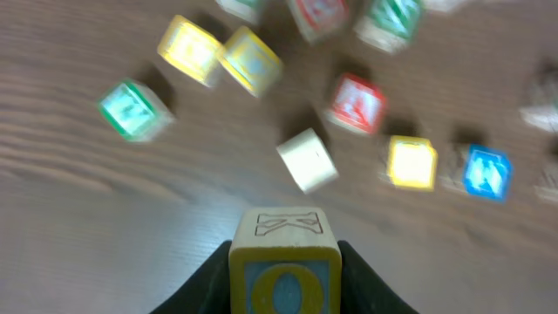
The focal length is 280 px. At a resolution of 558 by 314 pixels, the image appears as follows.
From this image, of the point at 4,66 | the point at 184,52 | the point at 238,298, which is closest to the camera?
the point at 238,298

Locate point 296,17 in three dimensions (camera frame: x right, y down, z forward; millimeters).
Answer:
(12, -107, 216)

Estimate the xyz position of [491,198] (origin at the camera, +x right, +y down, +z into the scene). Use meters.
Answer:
(0.181, 0.035, 0.241)

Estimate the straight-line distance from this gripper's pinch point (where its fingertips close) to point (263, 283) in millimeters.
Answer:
21

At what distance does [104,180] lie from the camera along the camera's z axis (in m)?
0.227

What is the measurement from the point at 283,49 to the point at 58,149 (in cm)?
19.6

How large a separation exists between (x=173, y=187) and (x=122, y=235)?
0.059 metres

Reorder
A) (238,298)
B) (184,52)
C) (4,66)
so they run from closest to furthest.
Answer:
(238,298)
(184,52)
(4,66)

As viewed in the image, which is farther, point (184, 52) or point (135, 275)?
point (135, 275)

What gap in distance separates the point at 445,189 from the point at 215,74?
8.36 inches

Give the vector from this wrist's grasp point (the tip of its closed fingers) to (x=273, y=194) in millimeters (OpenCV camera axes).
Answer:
(-5, -3, 138)

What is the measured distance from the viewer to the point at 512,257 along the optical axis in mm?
246

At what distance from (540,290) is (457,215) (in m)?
0.105

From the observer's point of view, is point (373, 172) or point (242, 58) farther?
point (373, 172)

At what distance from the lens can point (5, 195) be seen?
0.225 metres

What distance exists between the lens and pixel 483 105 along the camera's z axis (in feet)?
0.766

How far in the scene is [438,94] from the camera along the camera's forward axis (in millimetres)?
231

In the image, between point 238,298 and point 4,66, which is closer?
point 238,298

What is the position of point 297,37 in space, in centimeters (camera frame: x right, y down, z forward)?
(1.3, -9.5, 22.3)

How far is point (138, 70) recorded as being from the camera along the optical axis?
221mm

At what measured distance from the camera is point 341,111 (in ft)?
0.654

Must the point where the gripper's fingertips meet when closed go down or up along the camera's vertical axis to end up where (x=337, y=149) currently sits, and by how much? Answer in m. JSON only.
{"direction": "up", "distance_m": 0.040}

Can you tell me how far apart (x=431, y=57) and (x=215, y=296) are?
24.1cm

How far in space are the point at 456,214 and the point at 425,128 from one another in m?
0.079

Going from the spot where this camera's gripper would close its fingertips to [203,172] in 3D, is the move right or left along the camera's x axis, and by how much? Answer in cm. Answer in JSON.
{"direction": "left", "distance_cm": 6.2}

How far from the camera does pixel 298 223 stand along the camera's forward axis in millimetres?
88

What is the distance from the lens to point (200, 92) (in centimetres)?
22.4
